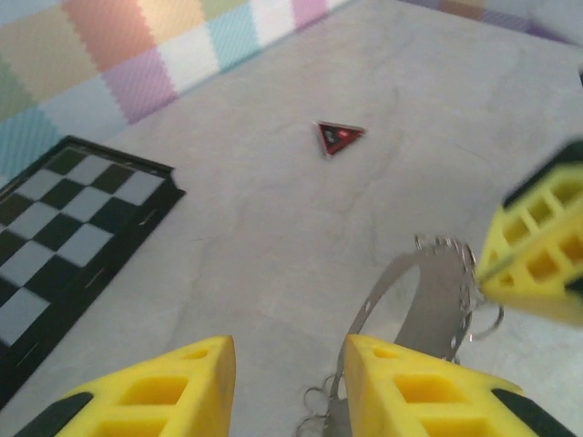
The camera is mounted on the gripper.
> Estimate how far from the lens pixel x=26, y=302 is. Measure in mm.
Depth: 311 millimeters.
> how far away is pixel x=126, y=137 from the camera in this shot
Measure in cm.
Around 51.2 centimeters.
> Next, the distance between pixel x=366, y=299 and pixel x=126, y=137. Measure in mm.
~408 millimeters
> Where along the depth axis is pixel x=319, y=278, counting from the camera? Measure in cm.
33.7 centimeters from the camera.
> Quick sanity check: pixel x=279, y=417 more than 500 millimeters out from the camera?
no
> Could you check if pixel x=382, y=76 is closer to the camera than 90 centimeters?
yes
